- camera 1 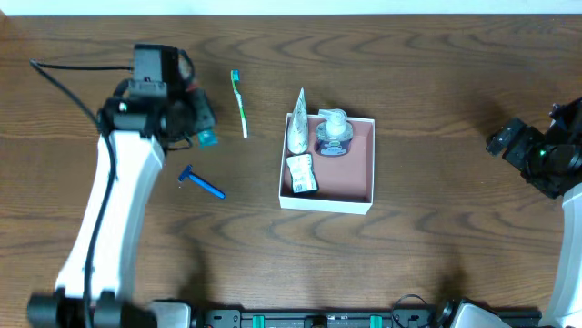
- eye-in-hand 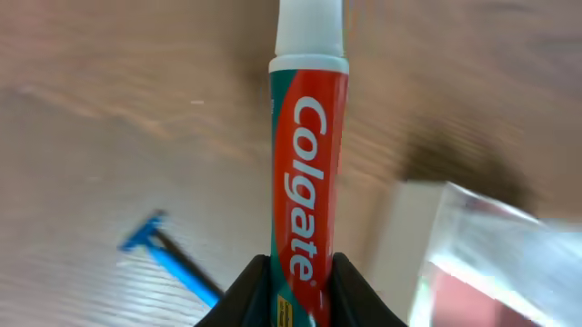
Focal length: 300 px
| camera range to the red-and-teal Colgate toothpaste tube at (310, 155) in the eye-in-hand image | 7 cm |
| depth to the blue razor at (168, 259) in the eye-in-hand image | 28 cm |
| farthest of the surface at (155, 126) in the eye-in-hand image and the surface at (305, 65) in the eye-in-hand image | the surface at (155, 126) in the eye-in-hand image |
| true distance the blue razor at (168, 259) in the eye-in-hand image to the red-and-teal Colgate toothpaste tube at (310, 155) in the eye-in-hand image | 25 cm |
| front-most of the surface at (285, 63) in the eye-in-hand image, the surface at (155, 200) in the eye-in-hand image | the surface at (285, 63) in the eye-in-hand image |
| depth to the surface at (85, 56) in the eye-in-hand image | 26 cm |
